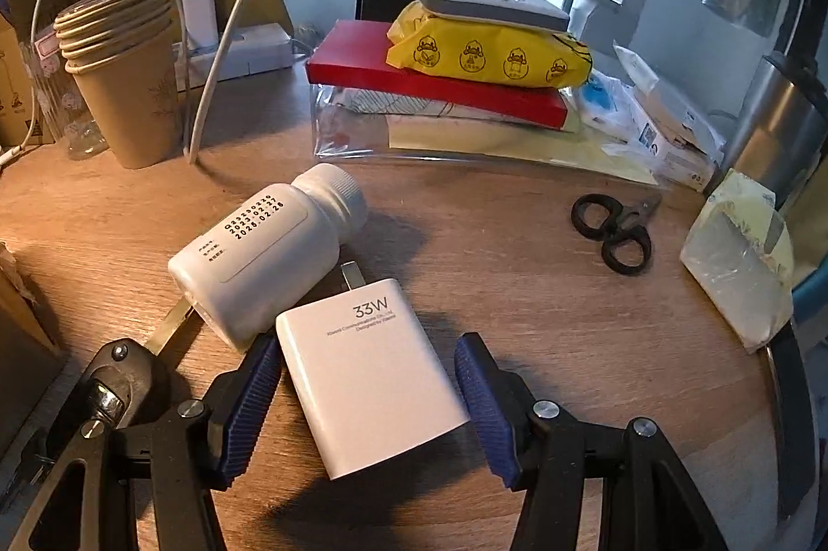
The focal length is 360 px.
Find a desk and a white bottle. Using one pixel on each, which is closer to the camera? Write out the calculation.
Desk: pixel (489, 272), depth: about 15.9 cm
White bottle: pixel (262, 254), depth: about 11.1 cm
Depths: 11.1 < 15.9
Answer: white bottle
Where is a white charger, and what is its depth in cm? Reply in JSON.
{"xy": [373, 376], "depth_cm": 10.1}
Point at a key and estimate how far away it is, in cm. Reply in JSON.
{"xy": [129, 376], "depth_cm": 10.2}
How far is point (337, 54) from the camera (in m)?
0.221
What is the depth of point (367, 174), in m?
0.196
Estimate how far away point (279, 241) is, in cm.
11.5
